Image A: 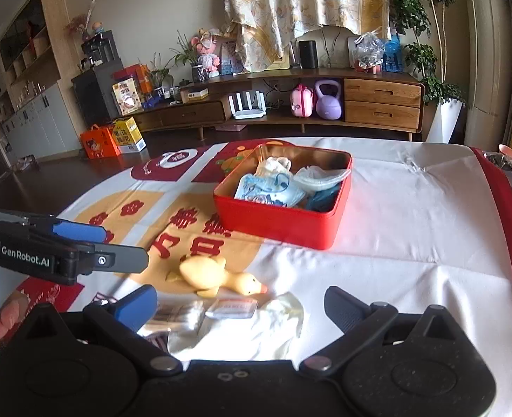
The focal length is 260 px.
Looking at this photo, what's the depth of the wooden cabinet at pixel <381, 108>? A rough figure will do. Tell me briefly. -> Roughly 141 centimeters from the viewpoint.
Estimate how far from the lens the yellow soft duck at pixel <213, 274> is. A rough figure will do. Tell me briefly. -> Depth: 30 centimeters.
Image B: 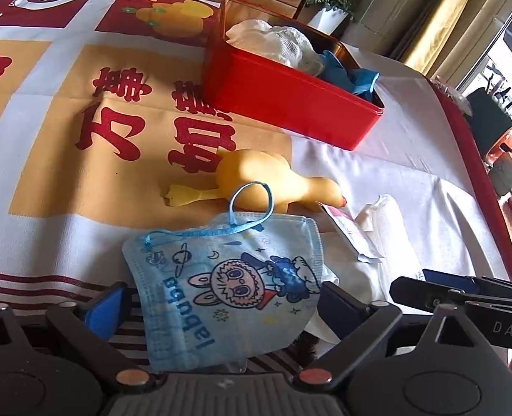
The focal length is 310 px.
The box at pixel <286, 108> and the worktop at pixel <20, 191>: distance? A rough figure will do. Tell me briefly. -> Around 23 centimeters.
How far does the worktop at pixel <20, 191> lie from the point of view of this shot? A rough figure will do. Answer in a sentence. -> The worktop at pixel <20, 191> sits about 15 centimeters away.
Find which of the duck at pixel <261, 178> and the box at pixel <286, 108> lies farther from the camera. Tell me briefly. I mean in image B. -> Looks like the box.
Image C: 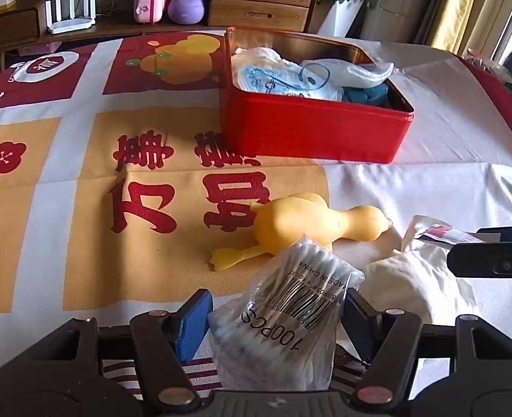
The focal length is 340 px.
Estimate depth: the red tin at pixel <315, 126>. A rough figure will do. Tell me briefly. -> Maybe 29 centimeters.
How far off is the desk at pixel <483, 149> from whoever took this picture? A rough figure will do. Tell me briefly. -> Roughly 41 centimeters from the viewpoint.
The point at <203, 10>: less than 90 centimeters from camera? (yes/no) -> no
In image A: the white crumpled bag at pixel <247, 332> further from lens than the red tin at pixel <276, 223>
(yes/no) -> no
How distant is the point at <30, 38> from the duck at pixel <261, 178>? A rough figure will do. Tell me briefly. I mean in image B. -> roughly 30 centimeters
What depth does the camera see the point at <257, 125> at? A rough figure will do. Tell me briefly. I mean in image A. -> About 203 centimeters from the camera.
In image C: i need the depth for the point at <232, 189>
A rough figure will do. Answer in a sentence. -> The point at <232, 189> sits about 27 centimeters away.
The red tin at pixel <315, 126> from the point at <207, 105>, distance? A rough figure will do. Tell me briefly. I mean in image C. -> Roughly 13 centimeters.
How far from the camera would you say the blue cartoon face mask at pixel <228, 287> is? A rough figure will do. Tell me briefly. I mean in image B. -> Close to 14 centimeters.
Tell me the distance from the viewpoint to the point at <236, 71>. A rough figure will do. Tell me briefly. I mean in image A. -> Looks like 182 centimeters.
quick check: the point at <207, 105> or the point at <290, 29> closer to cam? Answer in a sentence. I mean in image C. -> It's the point at <207, 105>.
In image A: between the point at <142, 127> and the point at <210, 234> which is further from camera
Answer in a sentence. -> The point at <142, 127> is deeper.
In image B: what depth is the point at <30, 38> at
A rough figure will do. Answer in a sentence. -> Its depth is about 24 centimeters.
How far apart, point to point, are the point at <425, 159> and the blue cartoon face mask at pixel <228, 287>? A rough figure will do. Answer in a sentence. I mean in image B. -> I'd say 41 centimeters.
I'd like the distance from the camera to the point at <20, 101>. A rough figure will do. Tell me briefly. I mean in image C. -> About 32 centimeters.
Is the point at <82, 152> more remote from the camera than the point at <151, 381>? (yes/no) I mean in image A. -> yes
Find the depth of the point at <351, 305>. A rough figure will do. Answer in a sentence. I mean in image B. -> It's roughly 11 centimeters from the lens.
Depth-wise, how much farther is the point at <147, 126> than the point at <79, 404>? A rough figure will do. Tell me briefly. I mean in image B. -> Estimated 18 centimeters.
